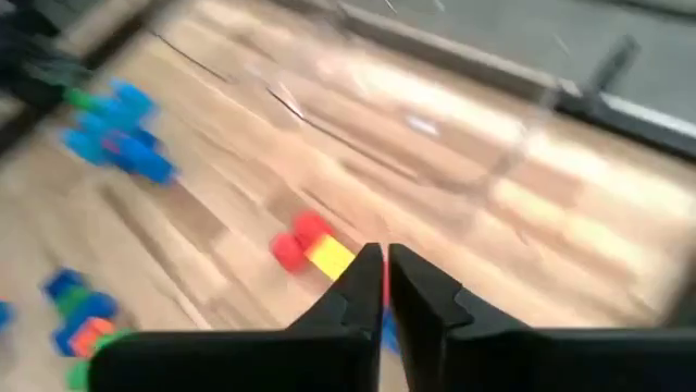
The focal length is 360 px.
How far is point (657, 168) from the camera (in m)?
0.340
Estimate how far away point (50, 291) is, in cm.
41.7
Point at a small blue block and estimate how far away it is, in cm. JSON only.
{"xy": [69, 278], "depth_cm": 42.1}
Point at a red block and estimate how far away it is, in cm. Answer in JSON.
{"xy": [310, 227], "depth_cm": 36.8}
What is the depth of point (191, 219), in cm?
44.3
